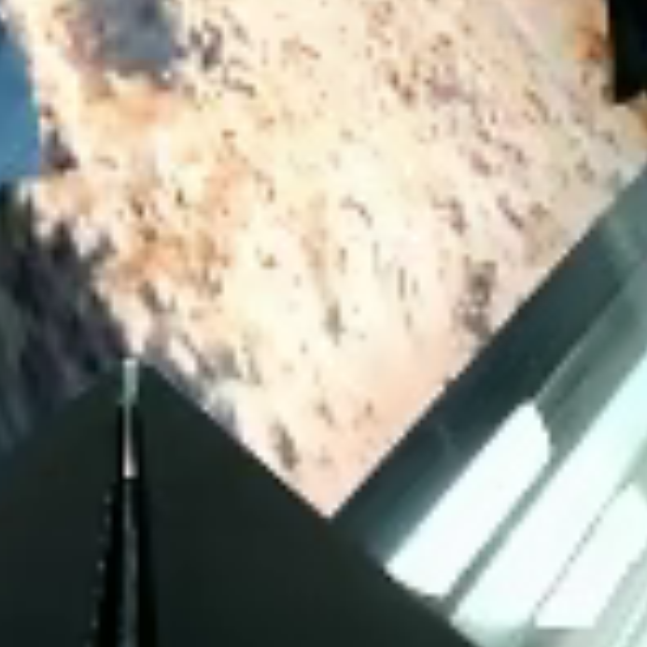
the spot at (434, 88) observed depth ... 0.773 metres
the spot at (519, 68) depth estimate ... 0.843 metres
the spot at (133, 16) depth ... 0.603 metres
